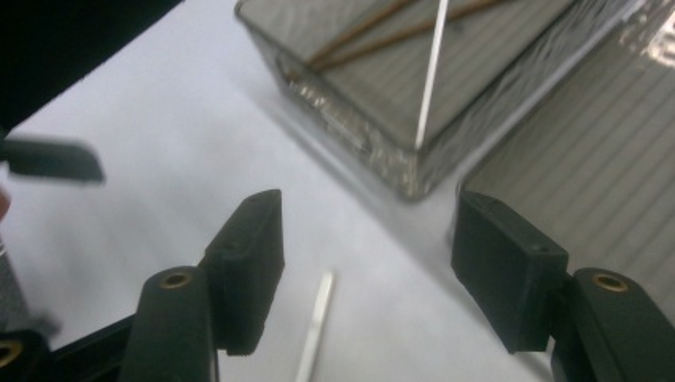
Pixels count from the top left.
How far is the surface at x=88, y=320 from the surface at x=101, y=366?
9.3 inches
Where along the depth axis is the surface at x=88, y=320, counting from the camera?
9.4 inches
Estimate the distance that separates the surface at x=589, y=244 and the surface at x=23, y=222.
16.1 inches
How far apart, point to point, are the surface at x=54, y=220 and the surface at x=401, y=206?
10.7 inches
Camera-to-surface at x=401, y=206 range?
8.9 inches
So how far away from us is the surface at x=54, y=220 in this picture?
10.8 inches
